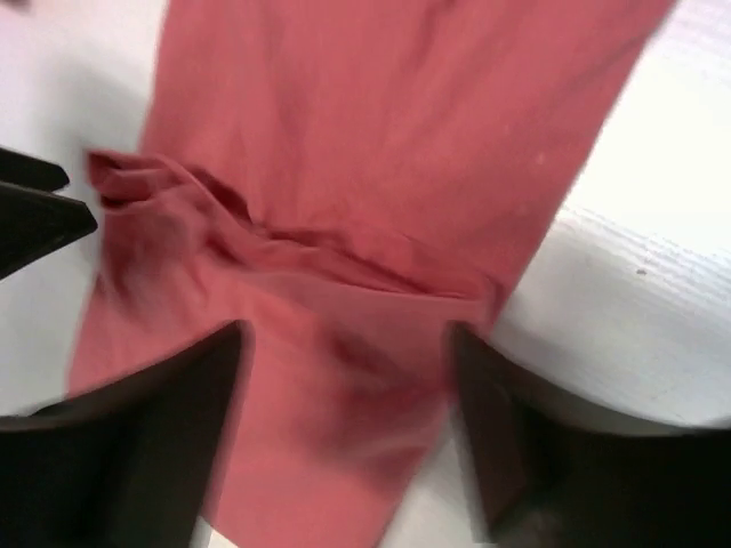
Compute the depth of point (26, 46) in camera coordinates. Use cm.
32 centimeters
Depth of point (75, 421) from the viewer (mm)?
63 millimeters
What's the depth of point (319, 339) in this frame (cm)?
24 centimeters
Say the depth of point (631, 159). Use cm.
17 centimeters
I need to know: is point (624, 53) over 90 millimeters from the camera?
Yes
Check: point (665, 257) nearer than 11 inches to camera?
Yes
